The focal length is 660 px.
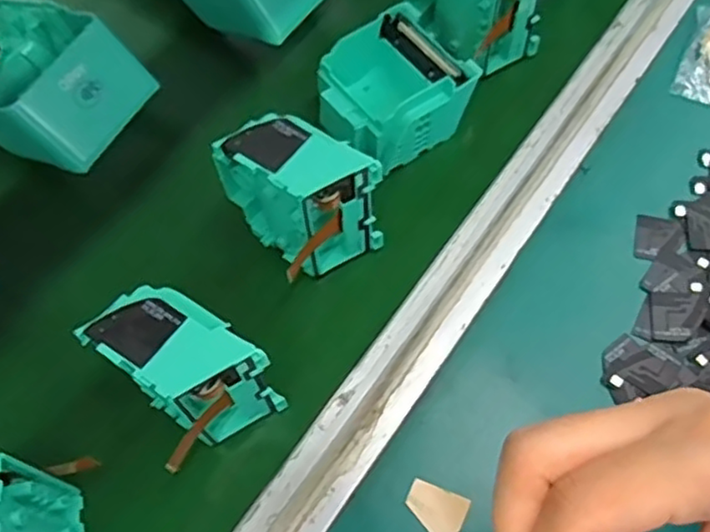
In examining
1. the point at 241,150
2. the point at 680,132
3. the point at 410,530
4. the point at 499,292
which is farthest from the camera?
the point at 680,132

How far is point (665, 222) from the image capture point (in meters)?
0.38

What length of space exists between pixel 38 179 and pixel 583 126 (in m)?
0.34

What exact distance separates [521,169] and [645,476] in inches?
11.05

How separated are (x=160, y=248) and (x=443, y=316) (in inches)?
7.15

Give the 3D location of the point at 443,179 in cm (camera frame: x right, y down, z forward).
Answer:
(5.8, -5.2, 43.0)

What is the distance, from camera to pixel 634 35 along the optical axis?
0.46m

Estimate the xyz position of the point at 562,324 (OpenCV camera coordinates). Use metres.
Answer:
(0.115, 0.033, 0.353)

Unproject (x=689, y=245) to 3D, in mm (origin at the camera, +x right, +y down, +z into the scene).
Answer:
(193, -11, 372)

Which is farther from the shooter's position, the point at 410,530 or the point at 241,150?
the point at 241,150

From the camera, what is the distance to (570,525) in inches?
6.03

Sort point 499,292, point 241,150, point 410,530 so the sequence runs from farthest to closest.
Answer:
point 499,292 > point 241,150 > point 410,530

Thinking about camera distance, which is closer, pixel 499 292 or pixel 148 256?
pixel 499 292

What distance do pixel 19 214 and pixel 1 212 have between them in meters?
0.01

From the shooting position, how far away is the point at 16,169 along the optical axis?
437 millimetres

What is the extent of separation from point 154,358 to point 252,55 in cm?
27.4

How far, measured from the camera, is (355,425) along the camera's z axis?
1.074ft

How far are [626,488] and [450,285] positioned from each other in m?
0.22

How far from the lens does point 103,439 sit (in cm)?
35.2

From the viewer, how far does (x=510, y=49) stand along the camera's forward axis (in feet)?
1.47

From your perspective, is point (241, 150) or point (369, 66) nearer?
point (241, 150)

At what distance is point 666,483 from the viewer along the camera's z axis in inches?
5.70

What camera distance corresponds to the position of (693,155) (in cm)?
40.5
